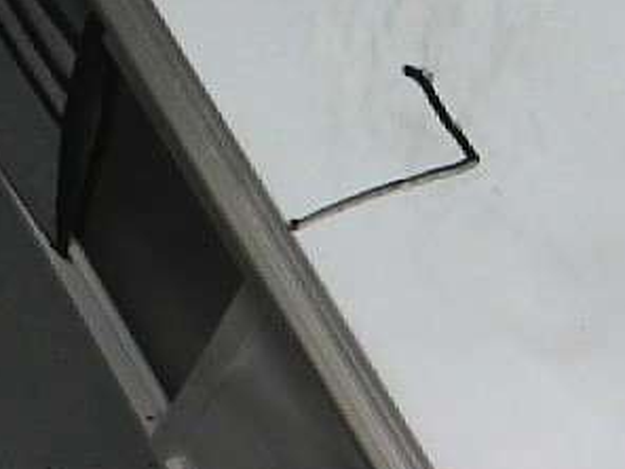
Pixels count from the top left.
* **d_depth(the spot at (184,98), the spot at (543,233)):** 6 centimetres.
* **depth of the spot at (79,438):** 115 centimetres.
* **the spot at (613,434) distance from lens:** 31 centimetres.
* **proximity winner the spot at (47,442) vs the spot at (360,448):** The spot at (360,448).
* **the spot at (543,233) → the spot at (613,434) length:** 7 centimetres.
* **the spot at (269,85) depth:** 36 centimetres.
